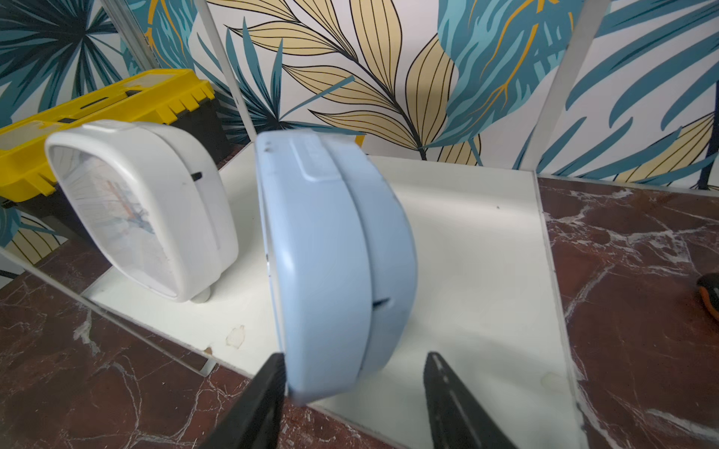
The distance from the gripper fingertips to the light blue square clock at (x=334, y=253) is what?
50 millimeters

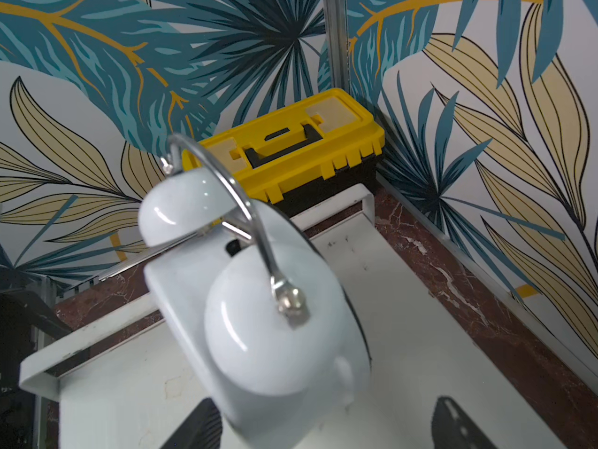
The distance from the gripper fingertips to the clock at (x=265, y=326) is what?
34 millimeters

